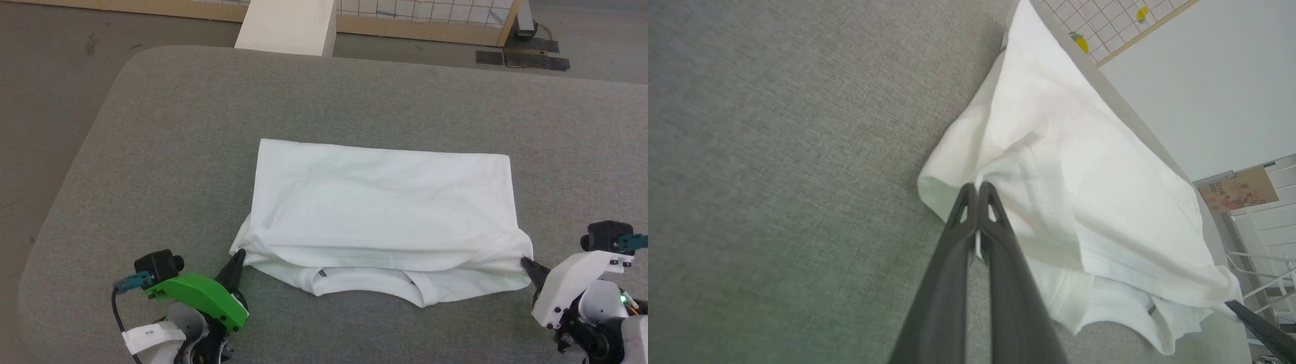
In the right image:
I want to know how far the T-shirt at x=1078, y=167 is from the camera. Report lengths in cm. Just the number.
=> 21.5
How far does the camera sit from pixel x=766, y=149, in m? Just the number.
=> 0.098
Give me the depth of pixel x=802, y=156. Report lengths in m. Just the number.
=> 0.104
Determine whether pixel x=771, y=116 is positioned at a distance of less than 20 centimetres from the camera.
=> Yep
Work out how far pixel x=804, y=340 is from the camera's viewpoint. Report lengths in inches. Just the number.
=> 3.5
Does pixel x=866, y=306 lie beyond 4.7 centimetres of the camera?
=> Yep
